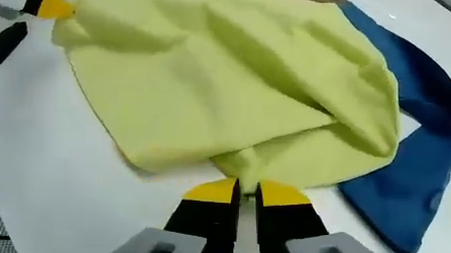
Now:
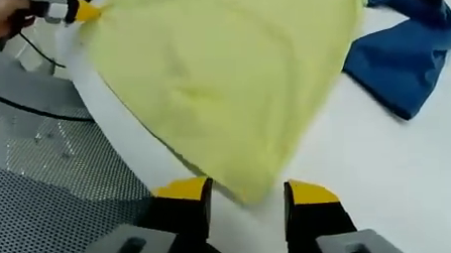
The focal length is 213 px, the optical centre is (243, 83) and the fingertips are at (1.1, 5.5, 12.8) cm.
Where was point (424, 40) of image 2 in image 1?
[434, 158]
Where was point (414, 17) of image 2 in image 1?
[426, 126]
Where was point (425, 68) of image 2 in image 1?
[432, 193]
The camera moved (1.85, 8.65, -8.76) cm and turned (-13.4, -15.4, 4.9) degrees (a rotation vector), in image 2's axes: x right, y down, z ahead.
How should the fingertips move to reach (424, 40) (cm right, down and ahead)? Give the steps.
Match in image 1: (434, 158)
Lens distortion: too large to triangulate
Depth ≈ 15.3 cm
Right of the camera ≈ 18.2 cm
Down from the camera ≈ -4.3 cm
From the fingertips = (right, down, depth) - fingertips = (18.2, -4.3, 15.3) - (1.1, 5.5, 12.8) = (17.1, -9.8, 2.5) cm
Between the fingers? no
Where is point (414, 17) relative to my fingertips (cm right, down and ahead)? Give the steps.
Match in image 1: (426, 126)
Lens distortion: too large to triangulate
Depth ≈ 17.7 cm
Right of the camera ≈ 19.6 cm
Down from the camera ≈ -7.6 cm
From the fingertips = (right, down, depth) - fingertips = (19.6, -7.6, 17.7) - (1.1, 5.5, 12.8) = (18.5, -13.1, 4.9) cm
Between the fingers? no
